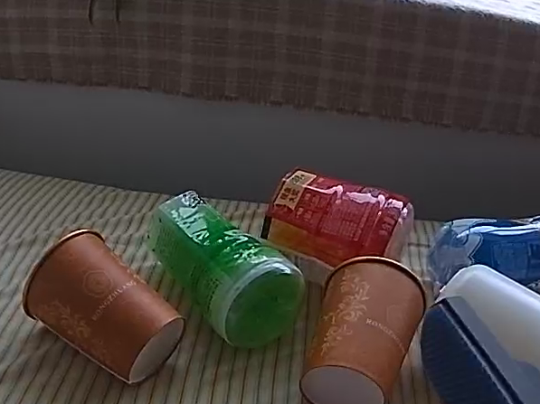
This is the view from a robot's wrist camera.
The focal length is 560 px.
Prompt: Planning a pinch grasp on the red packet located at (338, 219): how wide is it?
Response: 9.9 cm.

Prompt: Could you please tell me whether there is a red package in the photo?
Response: Yes, there is.

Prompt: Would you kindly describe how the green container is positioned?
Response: The green container is lying on its side.

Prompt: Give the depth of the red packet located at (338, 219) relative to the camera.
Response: 36.6 cm.

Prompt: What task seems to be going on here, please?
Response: Possibly picking up or sorting household items.

